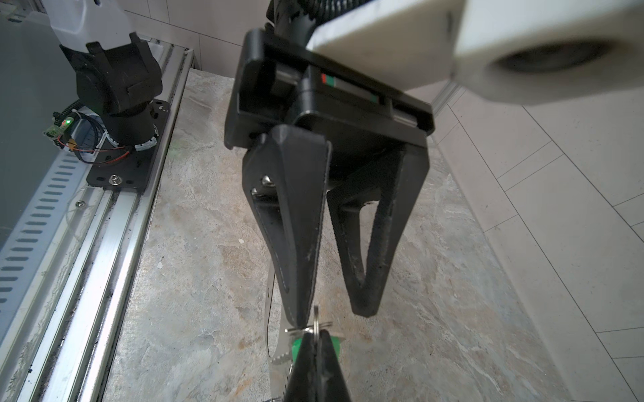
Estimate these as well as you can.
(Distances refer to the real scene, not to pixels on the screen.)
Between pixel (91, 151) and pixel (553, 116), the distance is 0.865 meters.
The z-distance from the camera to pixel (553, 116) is 0.482 meters.
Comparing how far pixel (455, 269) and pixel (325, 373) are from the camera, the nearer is pixel (325, 373).
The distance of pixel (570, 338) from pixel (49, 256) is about 0.850 meters.
